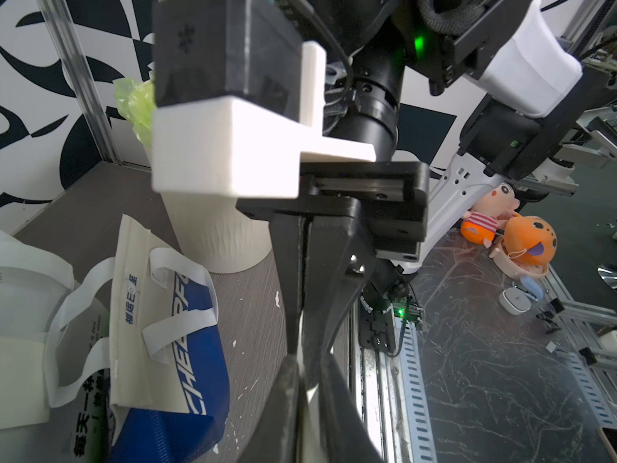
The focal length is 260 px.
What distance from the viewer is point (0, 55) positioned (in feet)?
1.512

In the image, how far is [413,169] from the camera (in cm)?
11.1

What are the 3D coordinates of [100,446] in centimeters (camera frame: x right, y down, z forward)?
(-26.2, 25.2, 32.9)

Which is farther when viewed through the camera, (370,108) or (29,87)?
(29,87)

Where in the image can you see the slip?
(311, 395)

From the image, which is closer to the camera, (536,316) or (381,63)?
(381,63)

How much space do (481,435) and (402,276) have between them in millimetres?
270

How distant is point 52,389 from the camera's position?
0.822ft

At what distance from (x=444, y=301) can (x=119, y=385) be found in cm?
61.5

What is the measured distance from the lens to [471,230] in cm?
71.9

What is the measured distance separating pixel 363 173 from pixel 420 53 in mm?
100

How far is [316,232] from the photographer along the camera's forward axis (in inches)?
4.74

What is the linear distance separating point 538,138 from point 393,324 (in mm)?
379

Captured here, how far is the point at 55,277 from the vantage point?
0.288m

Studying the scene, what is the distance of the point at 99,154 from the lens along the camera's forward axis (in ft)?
2.368

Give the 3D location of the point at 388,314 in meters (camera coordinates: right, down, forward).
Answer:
(0.166, 0.161, 0.547)

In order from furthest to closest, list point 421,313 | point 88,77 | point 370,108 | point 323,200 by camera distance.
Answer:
point 88,77 → point 421,313 → point 370,108 → point 323,200

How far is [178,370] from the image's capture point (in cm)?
26.3
